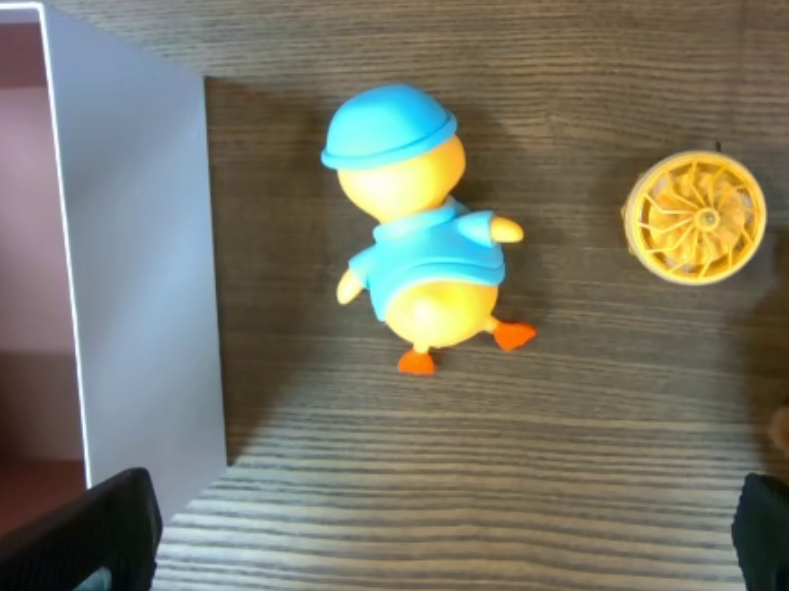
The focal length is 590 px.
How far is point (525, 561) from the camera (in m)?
0.273
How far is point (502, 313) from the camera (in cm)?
26.1
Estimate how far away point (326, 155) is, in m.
0.225
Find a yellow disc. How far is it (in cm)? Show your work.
Position in the image: (694, 207)
Edges: (646, 266), (745, 167)
Span in the image = √((745 − 646)² + (266 − 167)²) = 140 px
Physical span ≈ 5.2 cm
Depth = focal length × physical span / span in the image = 590 × 5.2 / 140 = 21.9 cm
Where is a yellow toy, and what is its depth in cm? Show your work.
Position in the image: (430, 270)
Edges: (407, 87), (440, 346)
Span in the image = √((440 − 407)² + (346 − 87)²) = 261 px
Physical span ≈ 9.8 cm
Depth = focal length × physical span / span in the image = 590 × 9.8 / 261 = 22.2 cm
